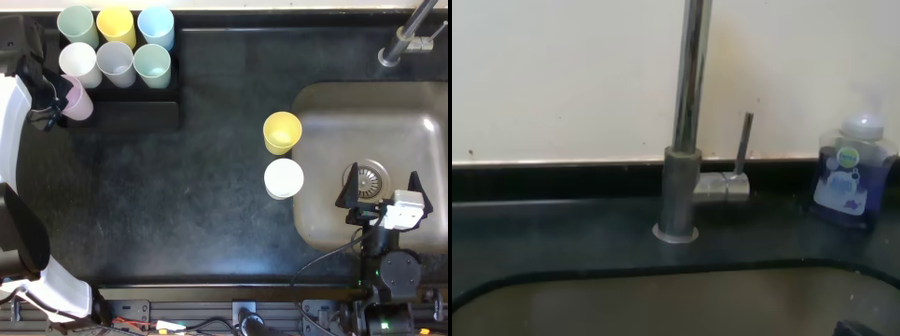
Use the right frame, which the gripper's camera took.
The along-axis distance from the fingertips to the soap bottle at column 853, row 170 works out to 34.3cm.
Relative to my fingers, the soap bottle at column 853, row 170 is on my right.
